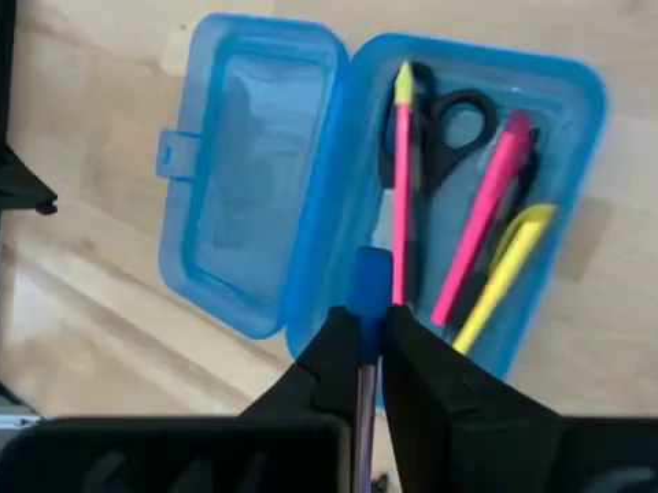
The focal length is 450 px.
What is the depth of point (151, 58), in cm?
36.5
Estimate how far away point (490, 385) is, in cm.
6.5
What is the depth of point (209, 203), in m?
0.361
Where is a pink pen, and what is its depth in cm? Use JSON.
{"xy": [510, 152], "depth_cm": 24.3}
